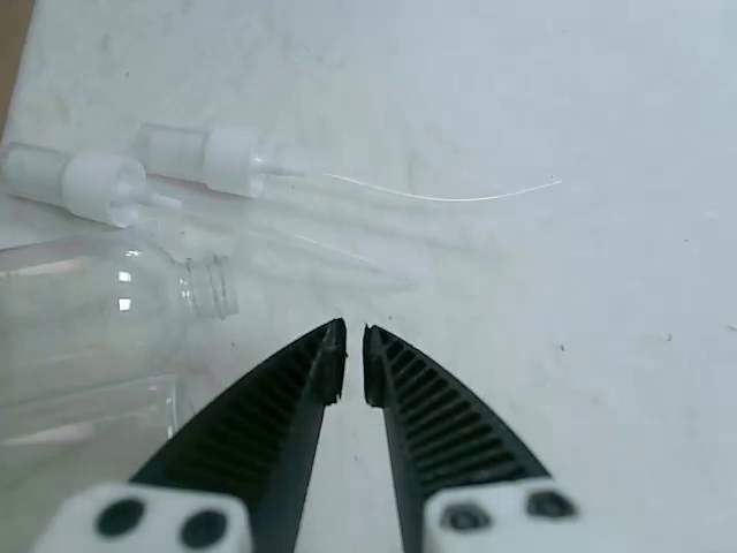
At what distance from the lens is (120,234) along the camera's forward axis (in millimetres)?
193

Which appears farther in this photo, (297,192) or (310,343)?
(297,192)

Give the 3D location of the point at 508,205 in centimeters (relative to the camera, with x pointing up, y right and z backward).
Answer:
(3.1, 5.6, -22.6)

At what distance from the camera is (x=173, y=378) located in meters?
0.178

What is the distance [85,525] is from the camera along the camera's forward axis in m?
0.070

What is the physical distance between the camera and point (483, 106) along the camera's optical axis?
24.7 cm

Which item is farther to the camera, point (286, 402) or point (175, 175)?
point (175, 175)

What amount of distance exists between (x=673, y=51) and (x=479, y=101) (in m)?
0.123

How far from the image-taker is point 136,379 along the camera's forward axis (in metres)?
0.177

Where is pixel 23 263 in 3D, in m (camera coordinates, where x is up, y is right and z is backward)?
(0.005, -0.124, -0.182)

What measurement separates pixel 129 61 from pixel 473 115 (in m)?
0.156

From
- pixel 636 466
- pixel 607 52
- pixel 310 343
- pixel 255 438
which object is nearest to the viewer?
pixel 255 438

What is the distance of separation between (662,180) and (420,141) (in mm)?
116

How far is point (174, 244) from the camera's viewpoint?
7.72 inches

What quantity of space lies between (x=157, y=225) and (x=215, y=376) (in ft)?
0.208

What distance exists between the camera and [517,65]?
0.859ft

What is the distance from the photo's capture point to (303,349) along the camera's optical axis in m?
0.126

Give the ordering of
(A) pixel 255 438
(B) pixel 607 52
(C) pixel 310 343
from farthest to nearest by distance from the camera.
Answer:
1. (B) pixel 607 52
2. (C) pixel 310 343
3. (A) pixel 255 438

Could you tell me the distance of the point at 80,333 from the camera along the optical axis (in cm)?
17.6

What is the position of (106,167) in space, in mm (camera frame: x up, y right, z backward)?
(40, -101, -192)

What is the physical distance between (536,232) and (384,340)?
11.4 cm
